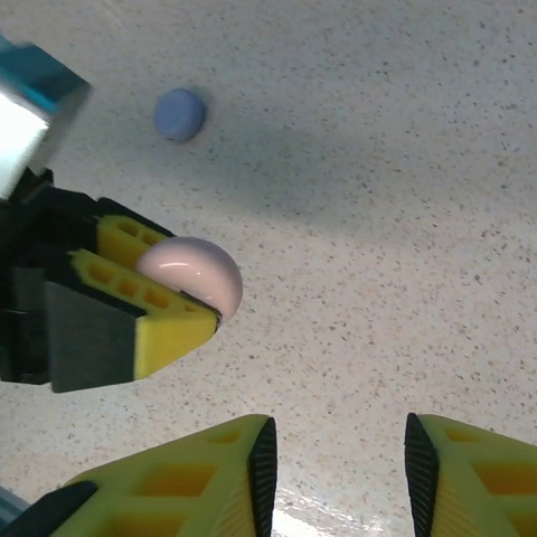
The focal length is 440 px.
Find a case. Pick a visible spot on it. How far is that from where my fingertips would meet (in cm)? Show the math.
Where the fingertips would meet: pixel (340, 435), depth: about 9.3 cm
Case: pixel (191, 275), depth: about 18.7 cm
Forward = object depth - fingertip depth = 18.7 - 9.3 = 9.4 cm
Right of the fingertips: about -6.2 cm
Down from the fingertips: about -3.3 cm
Distance = sqrt(forward^2 + right^2 + down^2) = sqrt(9.4^2 + (-6.2)^2 + (-3.3)^2) = 11.7 cm
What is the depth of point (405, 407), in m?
0.302
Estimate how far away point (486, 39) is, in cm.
33.3
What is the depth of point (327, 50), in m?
0.379
